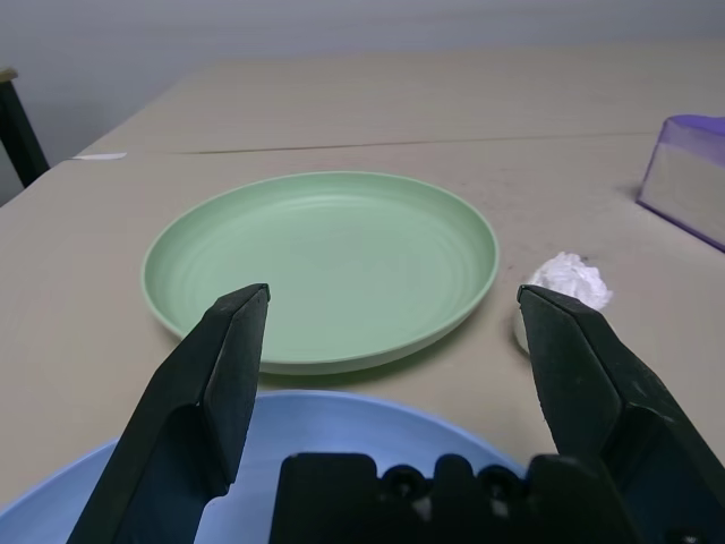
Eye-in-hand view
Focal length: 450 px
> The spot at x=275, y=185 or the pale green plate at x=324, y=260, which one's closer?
the pale green plate at x=324, y=260
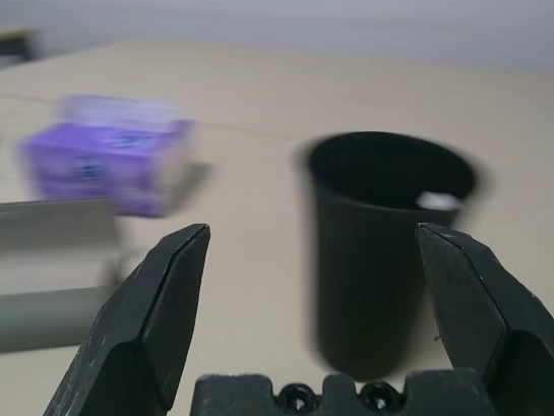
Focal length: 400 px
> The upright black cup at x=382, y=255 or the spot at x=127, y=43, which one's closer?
the upright black cup at x=382, y=255
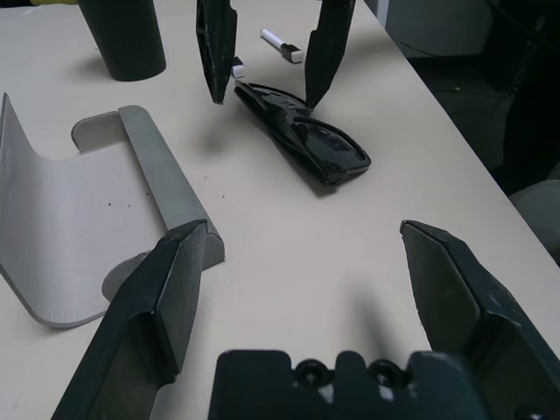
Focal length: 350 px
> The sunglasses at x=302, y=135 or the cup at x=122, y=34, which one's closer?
the sunglasses
